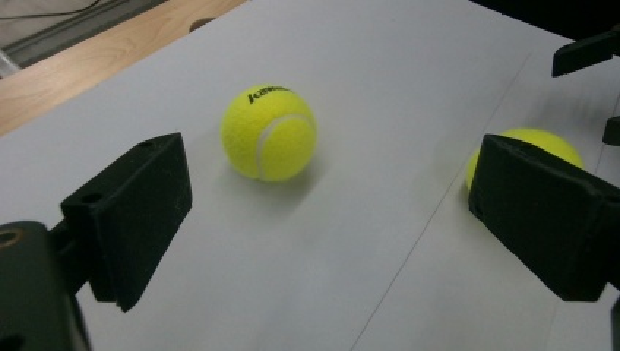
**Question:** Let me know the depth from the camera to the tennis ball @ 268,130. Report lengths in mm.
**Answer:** 193 mm or so.

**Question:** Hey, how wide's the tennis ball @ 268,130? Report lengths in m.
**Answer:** Something like 0.062 m.

